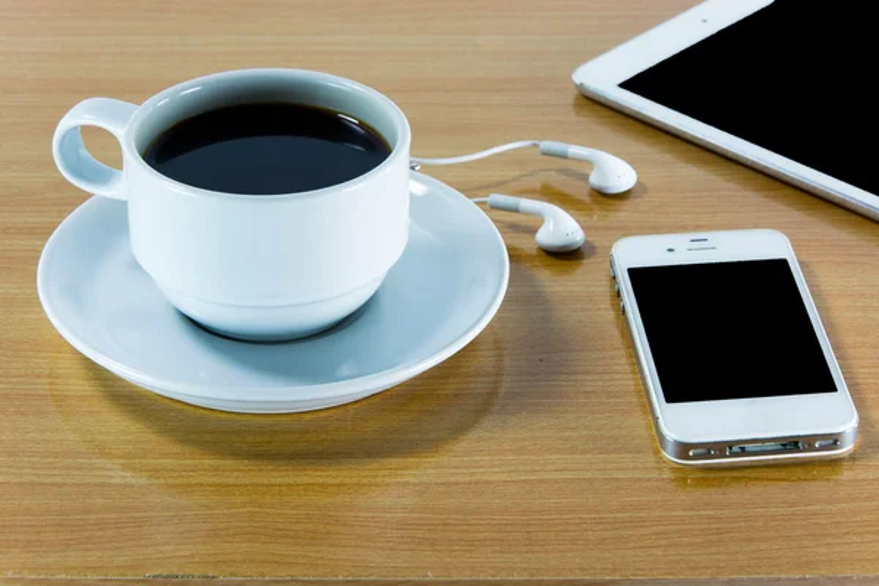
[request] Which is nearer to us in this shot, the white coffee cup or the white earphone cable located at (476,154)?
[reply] the white coffee cup
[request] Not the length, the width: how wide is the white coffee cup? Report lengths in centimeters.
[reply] ~8.0 centimeters
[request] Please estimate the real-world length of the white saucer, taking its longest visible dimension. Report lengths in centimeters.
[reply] ~13.9 centimeters
